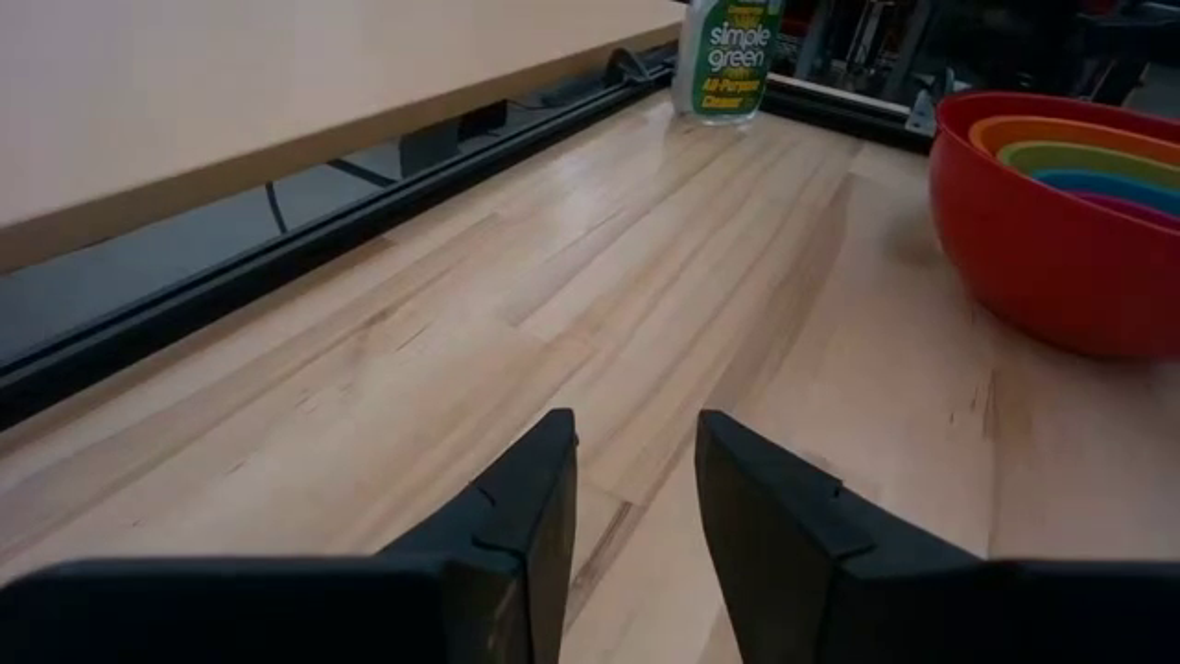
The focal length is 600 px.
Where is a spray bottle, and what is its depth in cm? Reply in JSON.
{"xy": [731, 26], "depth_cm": 59.5}
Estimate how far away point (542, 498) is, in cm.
7.1
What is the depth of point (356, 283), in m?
0.370
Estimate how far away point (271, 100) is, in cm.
48.7
